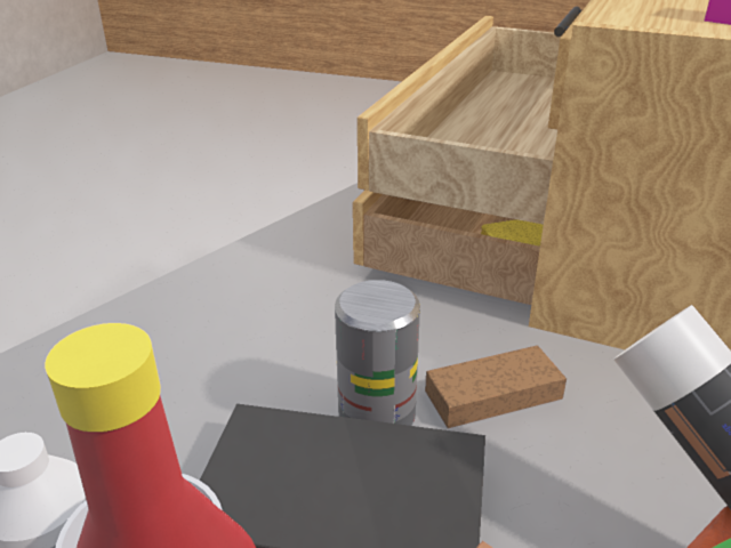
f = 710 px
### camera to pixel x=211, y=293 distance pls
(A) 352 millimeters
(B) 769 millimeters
(B)

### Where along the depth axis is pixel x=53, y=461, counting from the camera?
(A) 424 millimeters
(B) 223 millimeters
(A)

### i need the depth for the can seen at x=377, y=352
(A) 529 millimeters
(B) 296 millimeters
(A)

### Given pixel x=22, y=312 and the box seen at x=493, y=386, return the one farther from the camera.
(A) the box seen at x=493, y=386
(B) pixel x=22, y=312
(B)

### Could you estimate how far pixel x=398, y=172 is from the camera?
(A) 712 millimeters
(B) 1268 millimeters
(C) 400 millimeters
(A)

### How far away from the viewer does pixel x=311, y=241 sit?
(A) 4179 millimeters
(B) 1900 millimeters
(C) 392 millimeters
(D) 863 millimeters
(D)

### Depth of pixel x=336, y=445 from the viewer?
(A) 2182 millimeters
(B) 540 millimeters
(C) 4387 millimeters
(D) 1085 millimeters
(B)

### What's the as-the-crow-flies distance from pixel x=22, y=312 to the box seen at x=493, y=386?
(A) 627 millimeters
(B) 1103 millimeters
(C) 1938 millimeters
(C)

